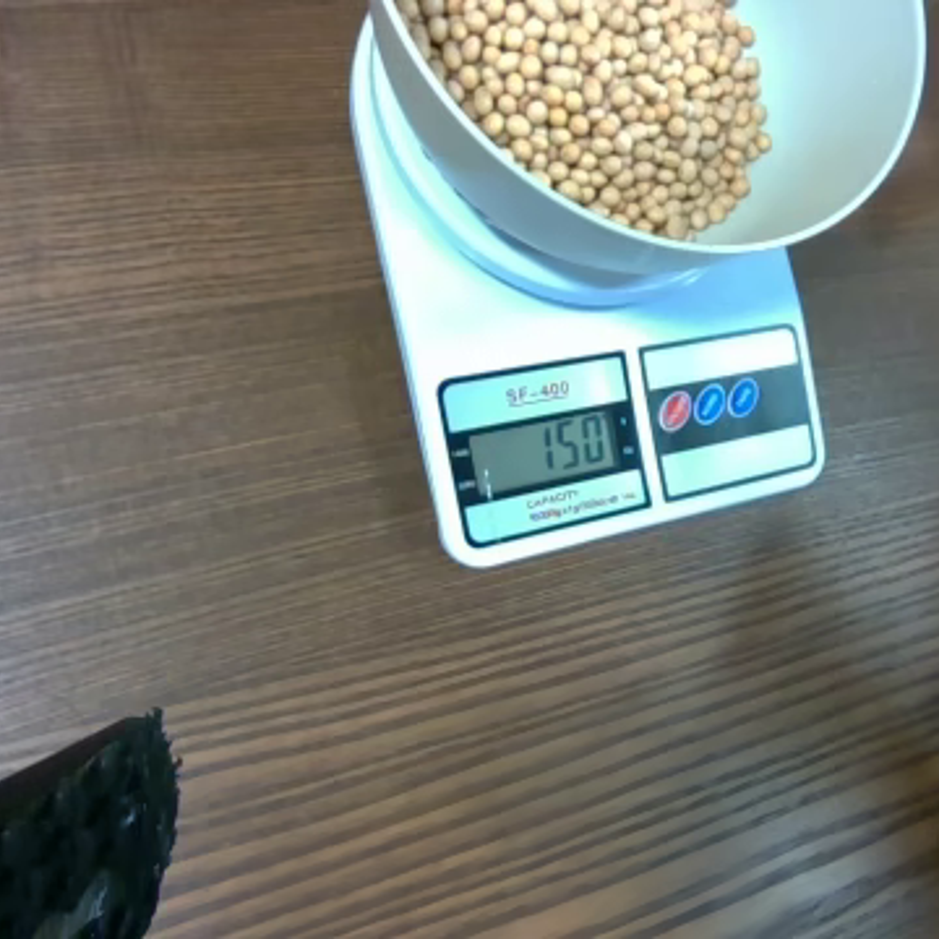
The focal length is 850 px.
The distance from the camera to the white bowl at (841, 48) comes out to 27.6 cm.
From the end effector fingertips to the scale at (616, 389) it is 20.8 cm.
Viewed through the wrist-mounted camera, the white bowl at (841, 48) is displaced vertically from the gripper's boresight by 7.6 cm up.
Measured sideways from the fingers, the position of the white bowl at (841, 48) is 8.3 cm to the right.
